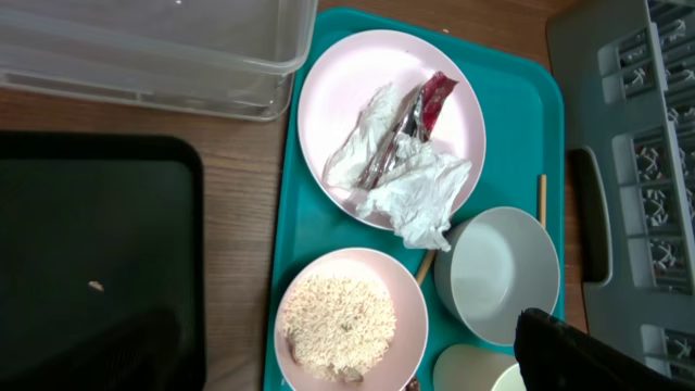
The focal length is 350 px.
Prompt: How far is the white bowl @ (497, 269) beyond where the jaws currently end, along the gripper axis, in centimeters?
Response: 21.4 cm

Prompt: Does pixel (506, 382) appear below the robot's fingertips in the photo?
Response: yes

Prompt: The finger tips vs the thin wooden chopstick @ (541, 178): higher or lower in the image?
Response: lower

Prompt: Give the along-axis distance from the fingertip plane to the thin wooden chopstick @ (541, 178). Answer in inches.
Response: 11.3 in

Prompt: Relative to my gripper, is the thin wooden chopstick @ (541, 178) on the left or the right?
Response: right

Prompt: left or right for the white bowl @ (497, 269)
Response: right

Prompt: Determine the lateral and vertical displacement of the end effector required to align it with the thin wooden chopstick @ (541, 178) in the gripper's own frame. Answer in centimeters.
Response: 21.3 cm right, 8.1 cm down

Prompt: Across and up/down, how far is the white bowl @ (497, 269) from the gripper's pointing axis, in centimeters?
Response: 15.0 cm right, 14.9 cm down

